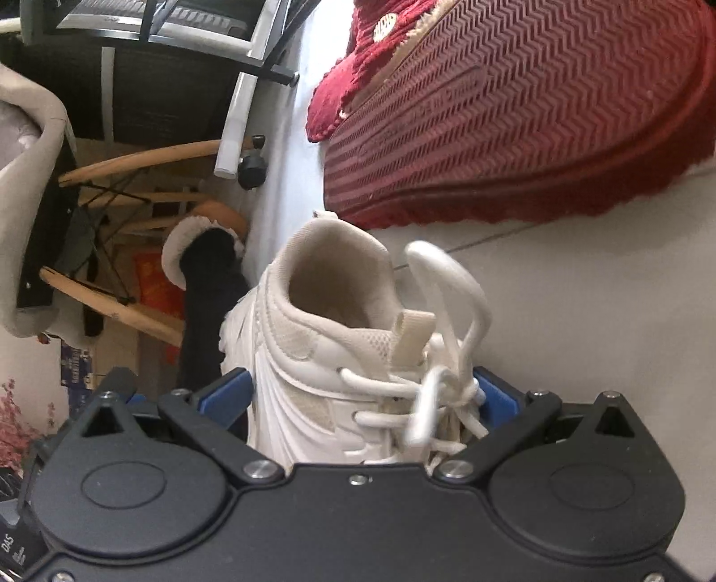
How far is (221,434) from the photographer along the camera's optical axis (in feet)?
0.221

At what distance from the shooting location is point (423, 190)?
0.148 m

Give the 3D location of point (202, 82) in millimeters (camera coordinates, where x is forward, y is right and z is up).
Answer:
(539, -329, 448)

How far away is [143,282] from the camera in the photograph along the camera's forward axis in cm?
118.1

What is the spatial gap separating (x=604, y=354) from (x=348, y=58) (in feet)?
1.053

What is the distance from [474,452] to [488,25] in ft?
0.473

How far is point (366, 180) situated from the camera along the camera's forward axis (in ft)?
0.647

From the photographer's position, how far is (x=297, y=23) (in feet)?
1.019

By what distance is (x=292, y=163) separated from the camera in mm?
402

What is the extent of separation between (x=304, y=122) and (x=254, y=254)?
0.207 meters

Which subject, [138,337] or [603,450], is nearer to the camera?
[603,450]

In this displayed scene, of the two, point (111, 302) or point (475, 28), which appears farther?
point (111, 302)

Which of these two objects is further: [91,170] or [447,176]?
[91,170]

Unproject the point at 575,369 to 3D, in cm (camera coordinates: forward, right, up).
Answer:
(12.2, 9.5, -3.3)

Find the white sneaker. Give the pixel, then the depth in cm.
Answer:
[340,358], 10.7 cm

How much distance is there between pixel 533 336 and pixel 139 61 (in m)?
0.757

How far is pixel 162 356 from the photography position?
1.271 meters

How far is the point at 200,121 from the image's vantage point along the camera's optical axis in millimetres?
678
